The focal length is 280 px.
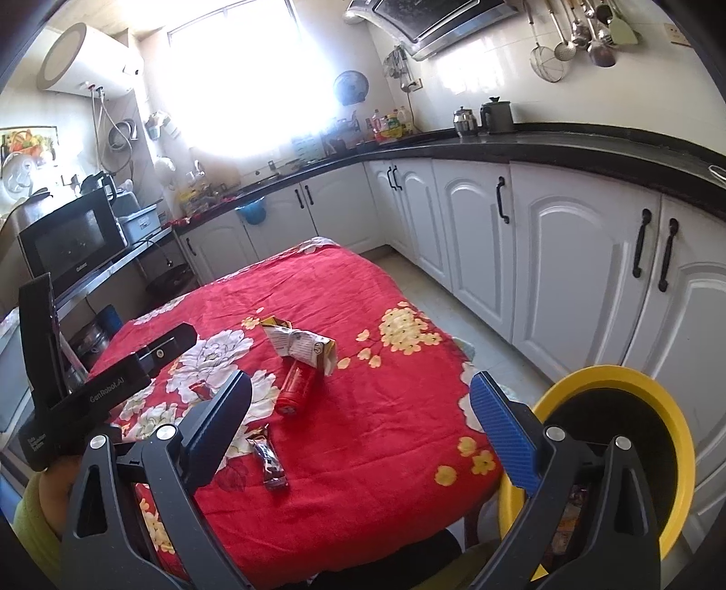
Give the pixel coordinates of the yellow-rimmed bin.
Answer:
(644,444)

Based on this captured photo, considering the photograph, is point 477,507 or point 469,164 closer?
point 477,507

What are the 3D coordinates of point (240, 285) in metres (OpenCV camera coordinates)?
(-0.300, -0.031, 0.648)

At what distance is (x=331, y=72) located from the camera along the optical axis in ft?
5.578

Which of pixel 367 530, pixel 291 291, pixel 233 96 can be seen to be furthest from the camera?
pixel 233 96

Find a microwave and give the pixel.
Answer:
[68,241]

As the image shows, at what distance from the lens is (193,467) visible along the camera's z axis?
0.202 feet

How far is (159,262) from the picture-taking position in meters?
1.498

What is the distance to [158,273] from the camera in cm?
152.6

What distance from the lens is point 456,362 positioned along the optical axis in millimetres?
279

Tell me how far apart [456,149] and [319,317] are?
0.634 metres

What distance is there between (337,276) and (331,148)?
1837mm

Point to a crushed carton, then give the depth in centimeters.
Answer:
[301, 344], 30.7 centimeters

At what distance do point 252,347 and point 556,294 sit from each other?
0.675 metres

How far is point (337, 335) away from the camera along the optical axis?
1.243 feet

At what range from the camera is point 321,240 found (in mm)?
758

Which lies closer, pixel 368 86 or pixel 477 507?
pixel 477 507

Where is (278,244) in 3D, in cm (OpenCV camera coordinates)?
(-52.2, -33.9, 168.2)

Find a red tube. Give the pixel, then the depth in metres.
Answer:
[297,385], 0.287 metres

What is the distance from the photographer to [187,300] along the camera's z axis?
2.167 feet

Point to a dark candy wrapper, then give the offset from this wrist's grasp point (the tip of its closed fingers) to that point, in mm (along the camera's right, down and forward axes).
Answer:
[268,460], offset (-89, 116, 91)

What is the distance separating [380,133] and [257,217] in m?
1.023
